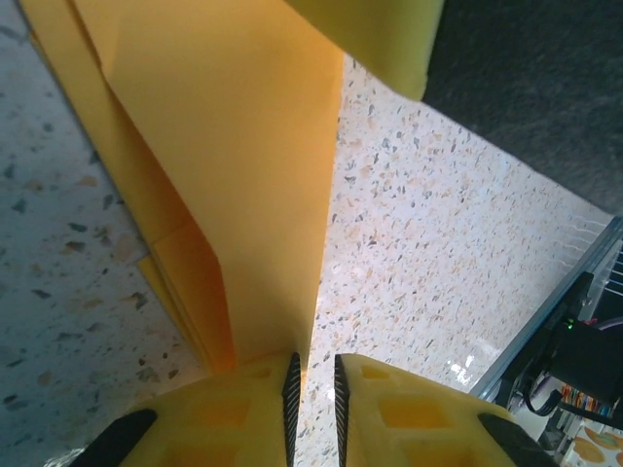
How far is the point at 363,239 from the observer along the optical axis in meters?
0.113

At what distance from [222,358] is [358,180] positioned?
56mm

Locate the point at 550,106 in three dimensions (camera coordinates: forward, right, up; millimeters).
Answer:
(42, 27, 14)

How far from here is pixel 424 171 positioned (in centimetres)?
12.3

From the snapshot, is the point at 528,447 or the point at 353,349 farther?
the point at 353,349

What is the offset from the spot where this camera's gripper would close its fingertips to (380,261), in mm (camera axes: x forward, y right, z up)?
(30, 21, 25)

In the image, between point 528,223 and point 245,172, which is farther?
point 528,223

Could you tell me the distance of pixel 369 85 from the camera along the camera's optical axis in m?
0.091

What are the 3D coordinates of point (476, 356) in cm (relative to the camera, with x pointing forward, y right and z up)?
(24.3, 10.6, -8.0)

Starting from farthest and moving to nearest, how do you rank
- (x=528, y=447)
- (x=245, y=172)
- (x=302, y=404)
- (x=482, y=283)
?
(x=482, y=283), (x=302, y=404), (x=245, y=172), (x=528, y=447)

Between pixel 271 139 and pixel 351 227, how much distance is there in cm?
4.0

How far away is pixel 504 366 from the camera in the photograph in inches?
12.49

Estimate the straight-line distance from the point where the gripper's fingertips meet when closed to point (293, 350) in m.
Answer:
0.009

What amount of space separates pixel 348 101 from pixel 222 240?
0.043m

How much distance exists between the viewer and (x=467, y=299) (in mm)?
193

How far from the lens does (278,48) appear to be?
7.1cm

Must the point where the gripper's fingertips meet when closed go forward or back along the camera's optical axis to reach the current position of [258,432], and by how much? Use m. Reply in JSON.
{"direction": "back", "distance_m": 0.036}

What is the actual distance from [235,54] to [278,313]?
58mm

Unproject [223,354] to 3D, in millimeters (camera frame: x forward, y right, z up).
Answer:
(88, -21, -28)

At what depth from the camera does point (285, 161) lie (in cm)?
8.1

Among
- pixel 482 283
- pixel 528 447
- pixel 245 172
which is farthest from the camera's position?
pixel 482 283

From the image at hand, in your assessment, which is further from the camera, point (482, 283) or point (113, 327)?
point (482, 283)

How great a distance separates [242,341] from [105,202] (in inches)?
1.73

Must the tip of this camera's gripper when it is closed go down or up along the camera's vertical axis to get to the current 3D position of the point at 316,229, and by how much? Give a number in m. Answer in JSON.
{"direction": "up", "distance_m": 0.035}

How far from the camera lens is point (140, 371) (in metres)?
0.076

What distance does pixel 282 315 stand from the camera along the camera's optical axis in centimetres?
9.4

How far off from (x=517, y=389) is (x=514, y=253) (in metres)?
0.190
